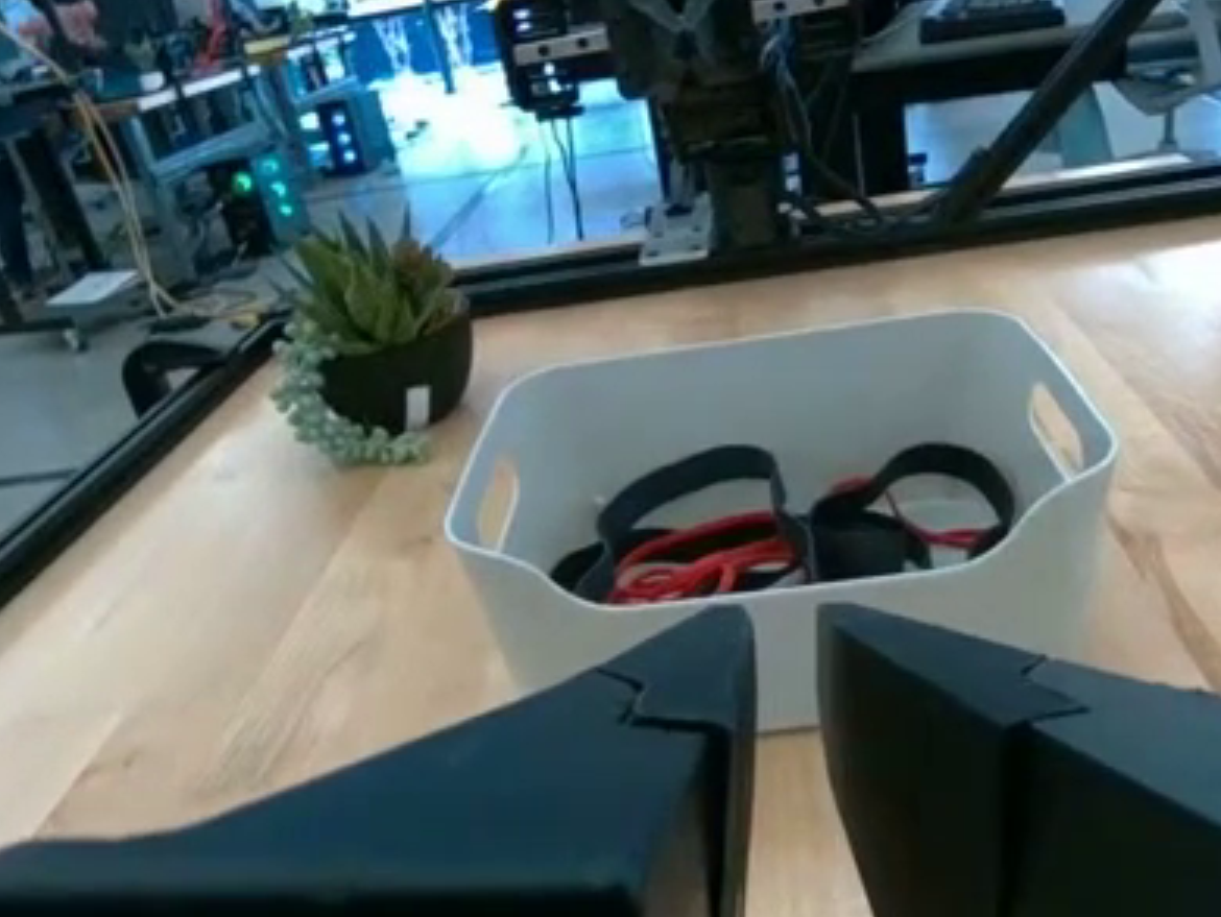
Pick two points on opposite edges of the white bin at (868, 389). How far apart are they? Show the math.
Real size ≈ 17.9 cm
Edges: (470, 575), (1106, 486)
Size in pixels = √((1106 - 470)² + (575 - 486)²) = 642 px
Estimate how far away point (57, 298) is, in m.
3.78
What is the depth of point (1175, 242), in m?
0.65
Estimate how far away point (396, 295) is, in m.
0.53
